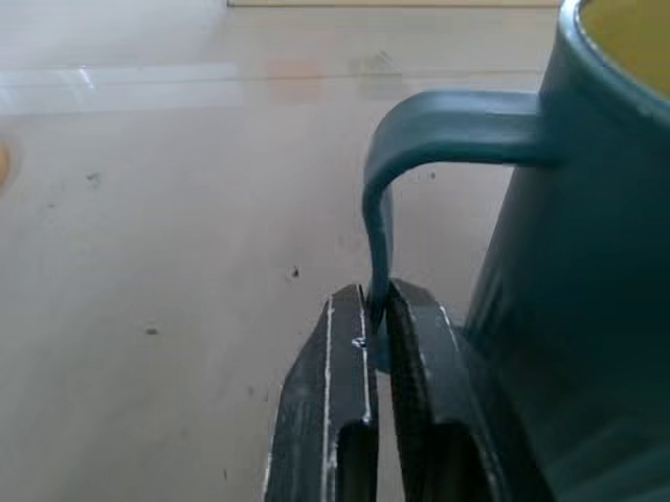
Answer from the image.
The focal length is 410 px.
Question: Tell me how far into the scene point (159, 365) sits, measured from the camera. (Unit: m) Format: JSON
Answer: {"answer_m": 0.129}

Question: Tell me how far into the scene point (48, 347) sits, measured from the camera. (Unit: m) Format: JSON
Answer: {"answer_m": 0.133}

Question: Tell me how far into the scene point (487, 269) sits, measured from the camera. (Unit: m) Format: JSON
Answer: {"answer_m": 0.098}

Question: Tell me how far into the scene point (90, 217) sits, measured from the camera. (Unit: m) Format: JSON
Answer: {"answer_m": 0.174}

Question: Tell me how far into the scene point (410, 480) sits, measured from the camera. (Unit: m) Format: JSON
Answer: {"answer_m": 0.066}

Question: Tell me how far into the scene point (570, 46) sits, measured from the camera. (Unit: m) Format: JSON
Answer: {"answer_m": 0.061}

